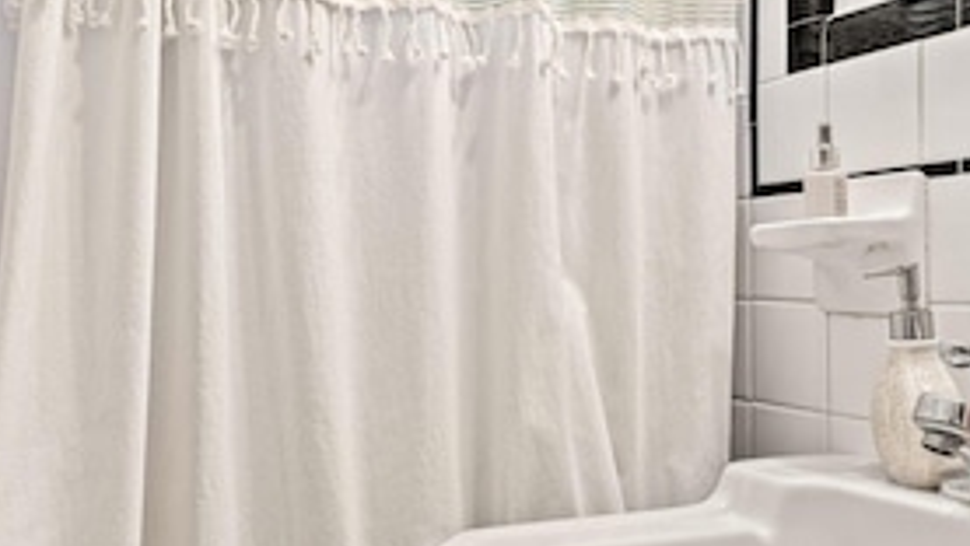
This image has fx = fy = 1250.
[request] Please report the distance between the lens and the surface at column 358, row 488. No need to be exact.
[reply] 95 cm
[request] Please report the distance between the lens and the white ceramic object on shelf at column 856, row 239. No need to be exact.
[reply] 94 cm
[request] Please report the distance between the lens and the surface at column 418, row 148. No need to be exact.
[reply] 98 cm
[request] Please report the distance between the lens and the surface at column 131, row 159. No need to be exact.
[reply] 87 cm
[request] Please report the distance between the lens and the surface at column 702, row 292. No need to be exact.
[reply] 108 cm
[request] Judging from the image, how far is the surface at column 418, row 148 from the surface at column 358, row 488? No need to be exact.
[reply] 27 cm
